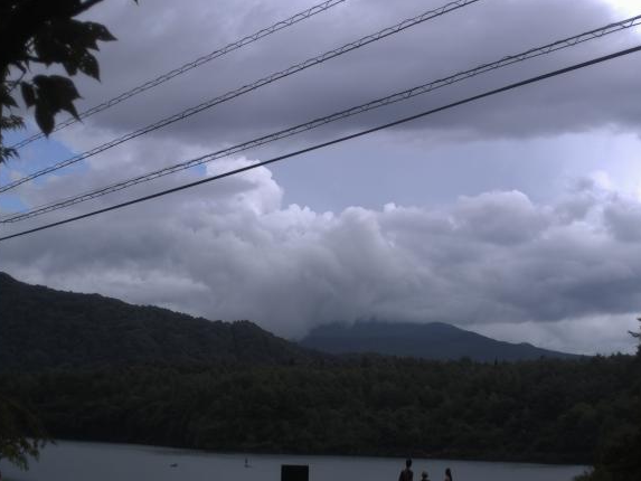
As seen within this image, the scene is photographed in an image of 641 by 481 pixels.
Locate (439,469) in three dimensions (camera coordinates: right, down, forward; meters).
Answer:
(8.68, 16.74, 72.40)

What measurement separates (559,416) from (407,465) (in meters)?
56.8

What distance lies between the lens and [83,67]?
438 cm

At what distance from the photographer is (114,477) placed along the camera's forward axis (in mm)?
56099

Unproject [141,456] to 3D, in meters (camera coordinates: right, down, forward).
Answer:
(-13.39, 16.20, 74.12)

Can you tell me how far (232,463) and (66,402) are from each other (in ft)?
44.9

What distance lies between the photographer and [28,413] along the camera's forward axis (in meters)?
24.5

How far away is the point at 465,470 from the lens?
72.8 m

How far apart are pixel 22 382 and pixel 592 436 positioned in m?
41.3

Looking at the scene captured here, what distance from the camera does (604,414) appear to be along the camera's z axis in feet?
226

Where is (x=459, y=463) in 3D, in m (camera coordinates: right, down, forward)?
(11.16, 17.95, 79.57)

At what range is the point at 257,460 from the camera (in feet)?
252

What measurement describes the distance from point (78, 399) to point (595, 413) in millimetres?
39143

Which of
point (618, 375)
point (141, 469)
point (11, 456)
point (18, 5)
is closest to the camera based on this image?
point (18, 5)

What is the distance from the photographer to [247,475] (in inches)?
2420

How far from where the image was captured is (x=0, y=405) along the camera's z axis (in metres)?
24.2

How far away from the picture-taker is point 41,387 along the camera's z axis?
72.3 m

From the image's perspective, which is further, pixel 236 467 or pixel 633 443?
pixel 236 467

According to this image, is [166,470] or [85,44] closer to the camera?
[85,44]

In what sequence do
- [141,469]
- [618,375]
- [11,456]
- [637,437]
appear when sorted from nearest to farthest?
[11,456], [637,437], [141,469], [618,375]

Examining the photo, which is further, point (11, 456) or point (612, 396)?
point (612, 396)

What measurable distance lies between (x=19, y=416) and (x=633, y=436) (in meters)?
20.6

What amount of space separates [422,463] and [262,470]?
14.2m
